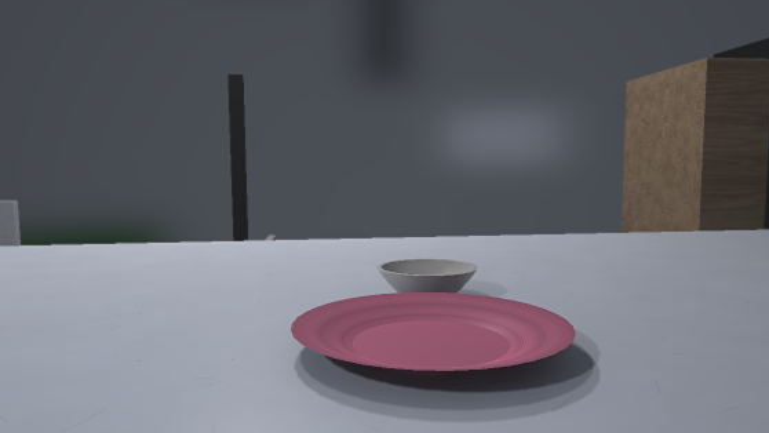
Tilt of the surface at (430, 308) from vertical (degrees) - 70°
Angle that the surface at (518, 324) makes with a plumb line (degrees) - 70°
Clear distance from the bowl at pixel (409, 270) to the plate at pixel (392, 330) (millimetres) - 16 mm
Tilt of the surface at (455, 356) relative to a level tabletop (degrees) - 0°
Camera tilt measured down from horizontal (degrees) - 4°
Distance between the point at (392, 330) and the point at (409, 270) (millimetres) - 165 mm
